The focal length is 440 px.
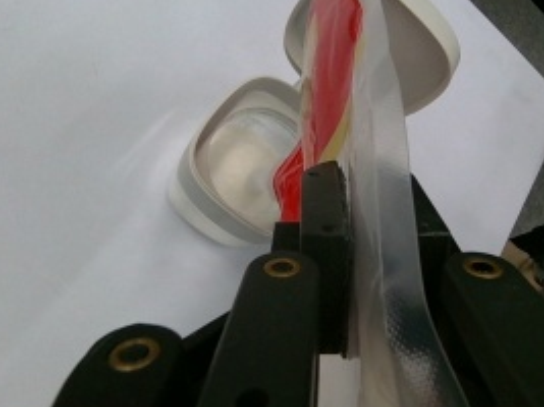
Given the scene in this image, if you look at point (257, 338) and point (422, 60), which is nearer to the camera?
point (257, 338)

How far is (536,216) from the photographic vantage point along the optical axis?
1.32 metres

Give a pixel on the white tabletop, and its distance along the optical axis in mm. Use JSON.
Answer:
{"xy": [31, 153], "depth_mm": 282}

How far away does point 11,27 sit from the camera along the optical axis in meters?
0.29

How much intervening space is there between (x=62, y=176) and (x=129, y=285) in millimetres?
80

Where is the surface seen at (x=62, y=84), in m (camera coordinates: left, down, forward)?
(0.133, -0.076, 0.293)

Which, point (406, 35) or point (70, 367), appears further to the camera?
point (70, 367)

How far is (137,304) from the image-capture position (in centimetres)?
28.8

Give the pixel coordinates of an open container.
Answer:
(233, 167)

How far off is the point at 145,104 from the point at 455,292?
27.6cm

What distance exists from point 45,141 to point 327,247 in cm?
25.6

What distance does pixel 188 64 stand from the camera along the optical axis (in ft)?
1.05

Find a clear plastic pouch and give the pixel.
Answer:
(357, 102)

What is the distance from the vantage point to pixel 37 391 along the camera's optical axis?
0.873ft

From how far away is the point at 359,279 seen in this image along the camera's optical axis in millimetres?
83

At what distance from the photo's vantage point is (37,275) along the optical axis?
0.27 m

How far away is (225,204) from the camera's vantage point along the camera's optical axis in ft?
0.69

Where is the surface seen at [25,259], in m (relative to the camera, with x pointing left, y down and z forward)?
(0.144, 0.033, 0.273)

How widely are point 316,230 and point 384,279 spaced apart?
1.6 cm

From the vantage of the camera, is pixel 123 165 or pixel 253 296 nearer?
pixel 253 296
